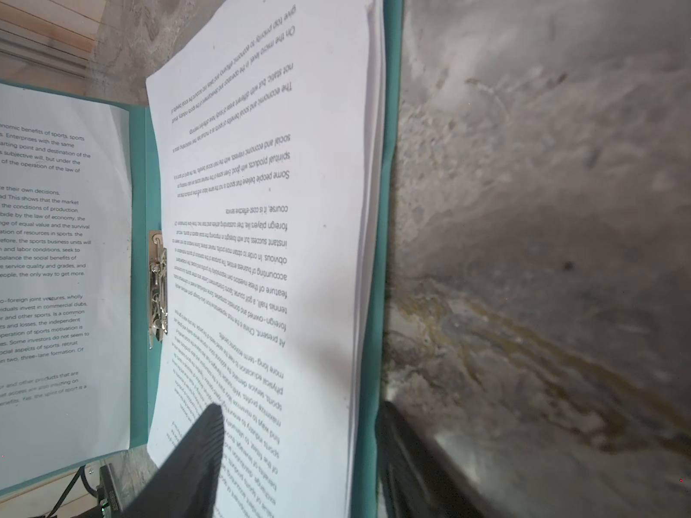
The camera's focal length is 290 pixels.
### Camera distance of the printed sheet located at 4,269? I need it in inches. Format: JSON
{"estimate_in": 7.1}

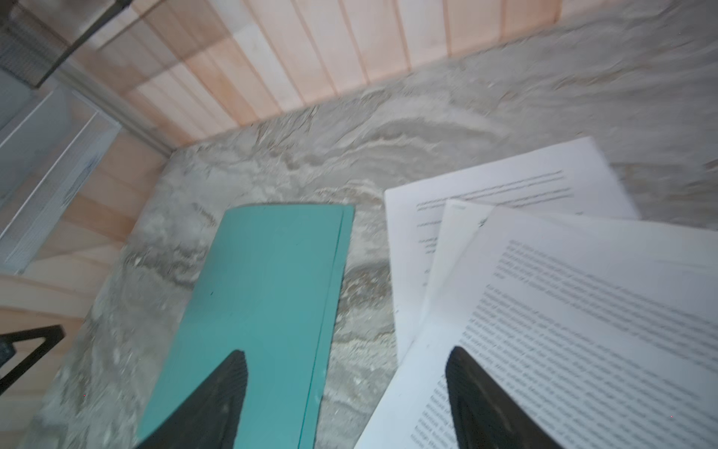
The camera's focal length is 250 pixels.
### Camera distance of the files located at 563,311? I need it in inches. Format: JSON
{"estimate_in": 7.9}

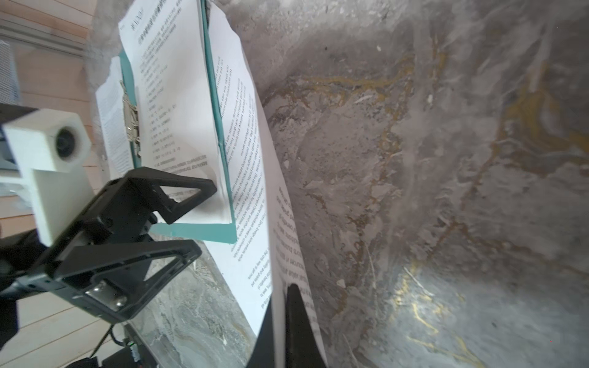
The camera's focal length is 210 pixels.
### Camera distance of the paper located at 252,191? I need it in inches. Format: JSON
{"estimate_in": 7.1}

